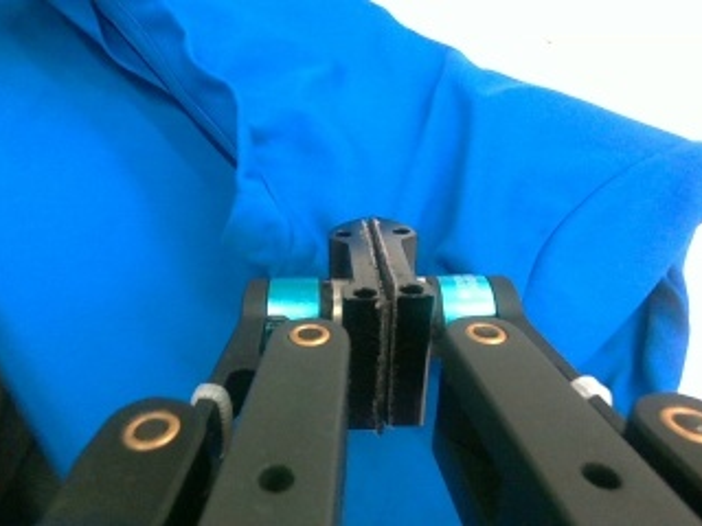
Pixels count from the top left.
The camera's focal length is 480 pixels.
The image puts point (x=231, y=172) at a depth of 168 mm.
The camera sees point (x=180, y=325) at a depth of 133 mm.
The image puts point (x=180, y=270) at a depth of 146 mm.
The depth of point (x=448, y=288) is 92 mm.
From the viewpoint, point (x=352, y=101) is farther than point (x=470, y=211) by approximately 29 mm.
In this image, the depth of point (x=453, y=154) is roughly 167 mm.
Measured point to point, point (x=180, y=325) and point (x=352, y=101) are 103 mm apart.
